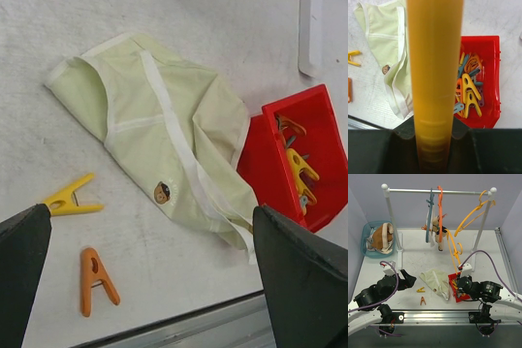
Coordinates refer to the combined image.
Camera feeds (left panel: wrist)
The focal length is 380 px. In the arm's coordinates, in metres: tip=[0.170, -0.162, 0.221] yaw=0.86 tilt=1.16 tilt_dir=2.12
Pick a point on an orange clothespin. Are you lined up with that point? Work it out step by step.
Orange clothespin: pixel (95, 279)
Going straight down, the gripper lands at: (20, 224)
Offset right in the picture ≈ 0.064 m
Offset up in the picture ≈ -0.047 m
Picture right, in the arm's axes = (cos(yaw), sin(yaw)) = (cos(0.86), sin(0.86)) = (0.652, 0.758)
Picture up, in the arm's axes = (-sin(yaw), cos(yaw)) = (-0.758, 0.652)
Move = offset right · picture right + offset up · picture up = 0.064 · (0.652, 0.758) + (-0.047) · (-0.758, 0.652) = (0.077, 0.018) m
Goal = tip + move = (0.170, -0.162) + (0.077, 0.018) = (0.247, -0.144) m
Distance to move = √(0.077² + 0.018²) = 0.079 m
Lined up (within 0.02 m)? 0.079 ≥ 0.02, so no
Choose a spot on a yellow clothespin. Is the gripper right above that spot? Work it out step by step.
Yellow clothespin: pixel (73, 200)
Going straight down, the gripper lands at: (20, 224)
Offset right in the picture ≈ 0.041 m
Offset up in the picture ≈ 0.022 m
Picture right, in the arm's axes = (cos(yaw), sin(yaw)) = (cos(0.86), sin(0.86)) = (0.652, 0.758)
Picture up, in the arm's axes = (-sin(yaw), cos(yaw)) = (-0.758, 0.652)
Move = offset right · picture right + offset up · picture up = 0.041 · (0.652, 0.758) + 0.022 · (-0.758, 0.652) = (0.010, 0.045) m
Goal = tip + move = (0.170, -0.162) + (0.010, 0.045) = (0.180, -0.117) m
Distance to move = √(0.010² + 0.045²) = 0.046 m
Lined up (within 0.02 m)? 0.046 ≥ 0.02, so no
